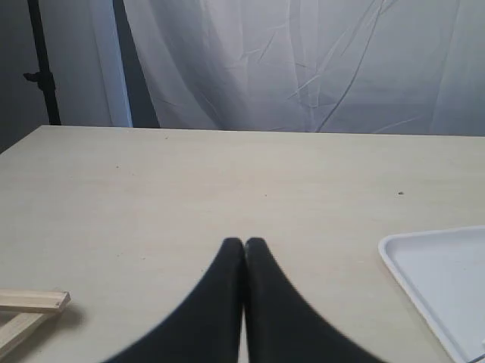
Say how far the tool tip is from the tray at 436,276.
Something like 327 millimeters.
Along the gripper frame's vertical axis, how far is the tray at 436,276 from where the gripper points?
It's 163 millimeters down in the gripper's frame.
